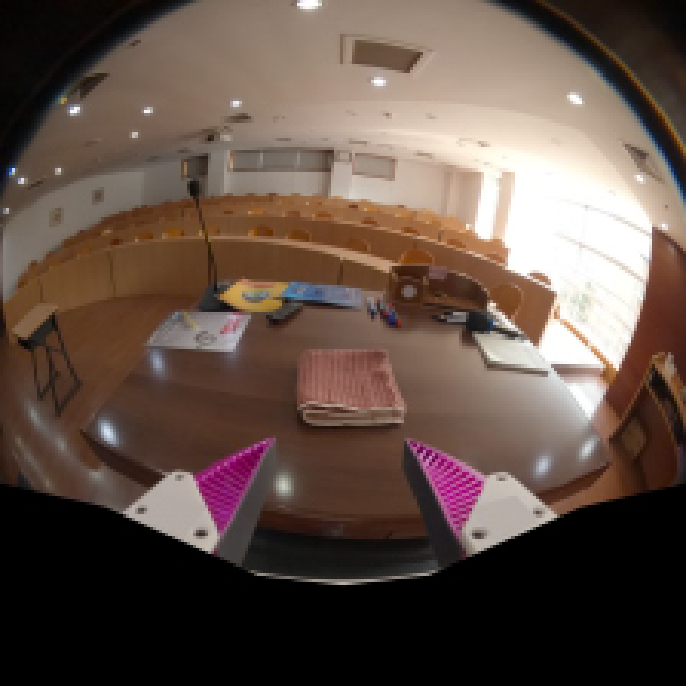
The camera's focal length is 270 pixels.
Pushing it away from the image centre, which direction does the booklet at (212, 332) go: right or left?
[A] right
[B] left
B
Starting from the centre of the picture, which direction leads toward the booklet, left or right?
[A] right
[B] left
B
